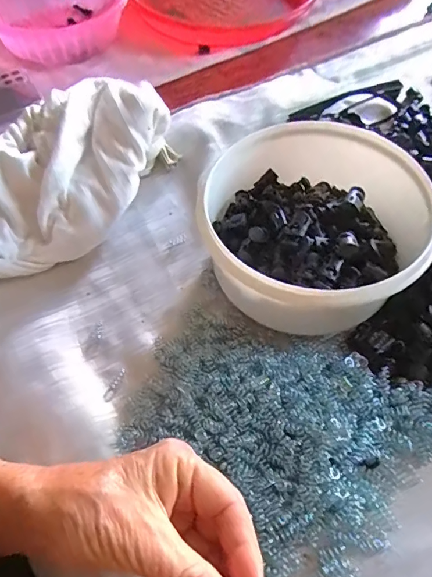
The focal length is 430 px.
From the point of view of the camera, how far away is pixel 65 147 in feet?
1.257

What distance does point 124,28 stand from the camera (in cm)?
67.6

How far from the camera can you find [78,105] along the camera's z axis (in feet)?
1.332

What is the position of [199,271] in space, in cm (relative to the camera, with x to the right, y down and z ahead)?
(-1.5, -1.4, 37.2)

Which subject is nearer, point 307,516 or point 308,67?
point 307,516

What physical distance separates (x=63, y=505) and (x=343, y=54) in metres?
0.585

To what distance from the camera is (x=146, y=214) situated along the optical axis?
1.368 feet

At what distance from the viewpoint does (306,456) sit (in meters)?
0.271

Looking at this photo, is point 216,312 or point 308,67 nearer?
point 216,312

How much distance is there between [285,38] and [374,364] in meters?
0.470

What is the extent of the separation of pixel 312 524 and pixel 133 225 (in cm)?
28.7

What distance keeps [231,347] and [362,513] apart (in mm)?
137

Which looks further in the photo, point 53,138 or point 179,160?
point 179,160

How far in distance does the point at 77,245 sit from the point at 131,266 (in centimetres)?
5.1

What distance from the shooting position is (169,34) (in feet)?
2.404

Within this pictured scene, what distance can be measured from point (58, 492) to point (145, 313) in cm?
17.1

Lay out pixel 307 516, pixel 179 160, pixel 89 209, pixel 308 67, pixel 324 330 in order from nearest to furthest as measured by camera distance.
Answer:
pixel 307 516, pixel 324 330, pixel 89 209, pixel 179 160, pixel 308 67

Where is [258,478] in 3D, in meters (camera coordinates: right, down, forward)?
(0.026, 0.120, 0.268)

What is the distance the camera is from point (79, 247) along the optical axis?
37.8 centimetres

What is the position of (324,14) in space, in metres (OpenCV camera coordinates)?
(0.143, -0.361, 0.610)

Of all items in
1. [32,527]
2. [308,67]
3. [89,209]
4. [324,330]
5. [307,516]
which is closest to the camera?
[32,527]

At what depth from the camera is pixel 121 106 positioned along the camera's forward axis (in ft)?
1.283

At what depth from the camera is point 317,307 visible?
0.933 feet
